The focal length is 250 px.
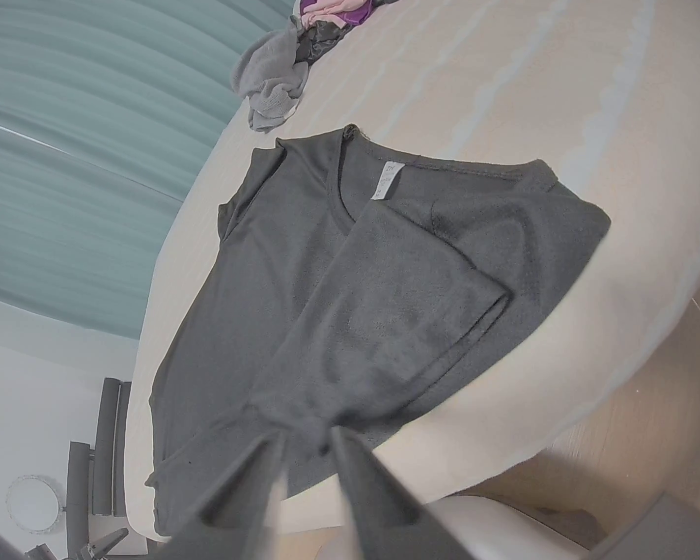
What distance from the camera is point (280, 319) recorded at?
7.99 inches

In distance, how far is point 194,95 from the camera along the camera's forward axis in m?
1.14

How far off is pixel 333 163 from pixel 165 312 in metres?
0.61

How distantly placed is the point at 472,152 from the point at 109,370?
279.5 centimetres

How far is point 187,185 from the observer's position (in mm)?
1442

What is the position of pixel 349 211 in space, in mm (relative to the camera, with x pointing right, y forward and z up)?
(0, 199, 53)

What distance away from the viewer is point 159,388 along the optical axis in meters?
0.38

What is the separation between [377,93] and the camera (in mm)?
236

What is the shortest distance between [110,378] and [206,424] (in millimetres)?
2437

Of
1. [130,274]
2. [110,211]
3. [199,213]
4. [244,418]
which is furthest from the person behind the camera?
[130,274]

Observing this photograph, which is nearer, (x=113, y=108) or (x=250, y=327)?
(x=250, y=327)

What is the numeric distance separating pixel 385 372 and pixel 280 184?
25.0cm

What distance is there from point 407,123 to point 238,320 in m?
0.25

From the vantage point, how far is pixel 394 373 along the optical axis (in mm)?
122

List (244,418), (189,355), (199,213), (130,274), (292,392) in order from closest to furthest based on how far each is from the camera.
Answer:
(292,392) → (244,418) → (189,355) → (199,213) → (130,274)

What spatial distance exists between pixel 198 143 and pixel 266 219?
1558 mm

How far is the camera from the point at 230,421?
20.4cm

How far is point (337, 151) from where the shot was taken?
22.8 cm

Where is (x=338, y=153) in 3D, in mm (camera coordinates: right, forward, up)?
(-8, 226, 118)

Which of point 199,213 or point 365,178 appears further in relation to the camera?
point 199,213

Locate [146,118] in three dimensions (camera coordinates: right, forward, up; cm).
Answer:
(-116.4, 107.9, 101.8)

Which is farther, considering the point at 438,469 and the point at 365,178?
the point at 365,178

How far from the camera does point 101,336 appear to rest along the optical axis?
1677 millimetres
